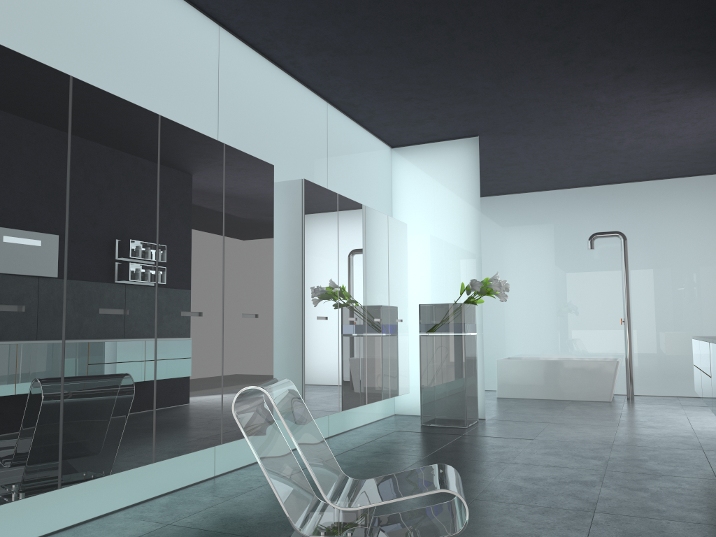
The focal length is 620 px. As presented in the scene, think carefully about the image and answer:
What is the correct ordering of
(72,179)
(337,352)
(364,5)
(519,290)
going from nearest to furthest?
1. (72,179)
2. (364,5)
3. (337,352)
4. (519,290)

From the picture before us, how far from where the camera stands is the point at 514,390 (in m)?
10.5

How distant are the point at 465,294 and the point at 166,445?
518cm

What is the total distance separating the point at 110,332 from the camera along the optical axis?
357cm

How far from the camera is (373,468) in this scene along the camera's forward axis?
17.3 feet

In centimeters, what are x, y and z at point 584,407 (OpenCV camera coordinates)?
(338, 187, 927)

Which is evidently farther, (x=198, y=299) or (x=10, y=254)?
(x=198, y=299)

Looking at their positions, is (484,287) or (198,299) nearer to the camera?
(198,299)

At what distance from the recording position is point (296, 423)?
3.52 meters

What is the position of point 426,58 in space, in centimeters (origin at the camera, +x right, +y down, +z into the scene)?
(67, -216, 599)

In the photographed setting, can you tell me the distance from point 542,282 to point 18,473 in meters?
10.0

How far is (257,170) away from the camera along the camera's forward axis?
5.02 m

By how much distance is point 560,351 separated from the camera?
1140cm

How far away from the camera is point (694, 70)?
6.33m

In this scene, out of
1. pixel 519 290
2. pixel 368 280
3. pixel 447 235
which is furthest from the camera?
pixel 519 290

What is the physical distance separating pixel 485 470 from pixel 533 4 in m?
3.84

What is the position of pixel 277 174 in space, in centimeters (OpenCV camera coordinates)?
(-78, -105, 606)

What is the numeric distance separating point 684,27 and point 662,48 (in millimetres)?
404

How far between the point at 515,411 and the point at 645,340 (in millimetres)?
3498

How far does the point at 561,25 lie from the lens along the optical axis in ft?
17.6

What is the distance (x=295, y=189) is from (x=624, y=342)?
7.01 meters

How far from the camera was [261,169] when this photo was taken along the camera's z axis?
5068mm

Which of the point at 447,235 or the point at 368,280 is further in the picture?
the point at 447,235
